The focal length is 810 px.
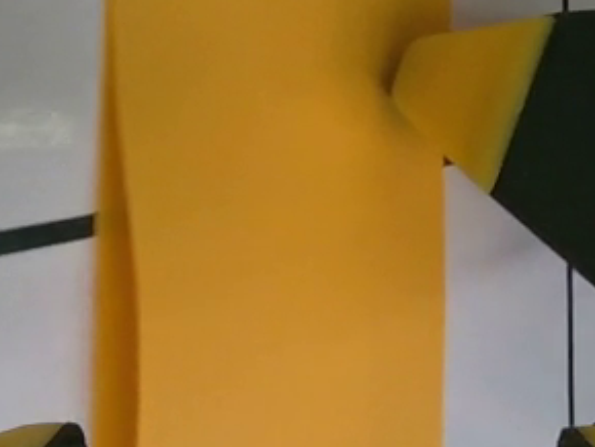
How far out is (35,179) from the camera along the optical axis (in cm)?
12.8

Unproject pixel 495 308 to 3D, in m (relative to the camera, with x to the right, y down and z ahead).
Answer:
(0.055, 0.023, 0.225)

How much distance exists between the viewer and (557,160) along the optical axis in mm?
147

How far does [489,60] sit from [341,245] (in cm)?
5.1

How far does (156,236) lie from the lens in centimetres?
14.5

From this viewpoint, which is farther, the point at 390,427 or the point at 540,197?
the point at 390,427

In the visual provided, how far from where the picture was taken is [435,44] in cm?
17.0

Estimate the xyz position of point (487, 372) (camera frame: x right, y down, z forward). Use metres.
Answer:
(0.052, 0.040, 0.225)

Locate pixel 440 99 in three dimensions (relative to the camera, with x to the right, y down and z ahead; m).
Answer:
(0.029, -0.026, 0.166)

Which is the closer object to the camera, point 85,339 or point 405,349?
point 85,339

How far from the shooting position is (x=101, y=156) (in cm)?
13.6

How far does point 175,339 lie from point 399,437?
0.07 metres

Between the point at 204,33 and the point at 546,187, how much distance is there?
0.07 metres

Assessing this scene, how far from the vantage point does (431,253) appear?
202 mm

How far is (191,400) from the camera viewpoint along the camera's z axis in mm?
154

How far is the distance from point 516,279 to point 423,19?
0.08 meters

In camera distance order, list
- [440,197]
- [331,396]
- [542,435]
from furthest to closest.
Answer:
[542,435] → [440,197] → [331,396]

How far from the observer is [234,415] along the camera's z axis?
0.16m

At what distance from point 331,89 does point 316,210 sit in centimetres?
2.6

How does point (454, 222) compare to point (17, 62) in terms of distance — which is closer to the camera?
point (17, 62)

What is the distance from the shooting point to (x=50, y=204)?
0.13 metres

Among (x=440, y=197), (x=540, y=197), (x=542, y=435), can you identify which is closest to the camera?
(x=540, y=197)

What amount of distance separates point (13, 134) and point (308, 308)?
2.92 inches
